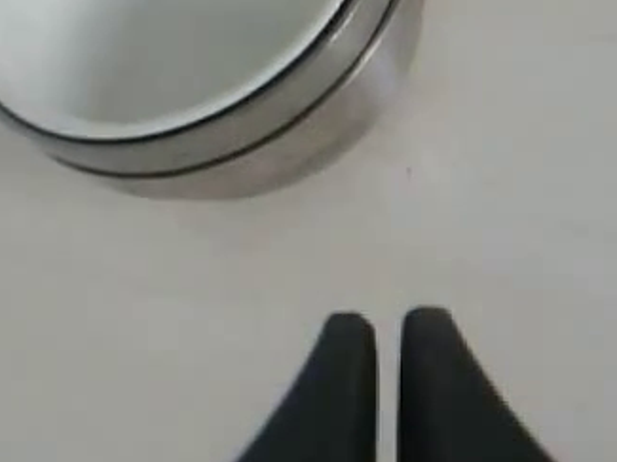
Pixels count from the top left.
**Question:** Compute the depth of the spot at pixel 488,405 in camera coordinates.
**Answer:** It's 3.6 inches away.

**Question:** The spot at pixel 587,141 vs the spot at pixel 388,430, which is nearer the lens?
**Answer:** It looks like the spot at pixel 388,430 is nearer.

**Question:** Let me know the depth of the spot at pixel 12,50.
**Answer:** Maybe 11.1 inches.

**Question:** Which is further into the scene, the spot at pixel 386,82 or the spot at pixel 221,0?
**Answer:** The spot at pixel 221,0 is the more distant one.

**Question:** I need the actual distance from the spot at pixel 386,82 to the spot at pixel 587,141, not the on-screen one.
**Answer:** It's about 2.7 inches.

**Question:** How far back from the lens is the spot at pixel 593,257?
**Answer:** About 10.7 inches.

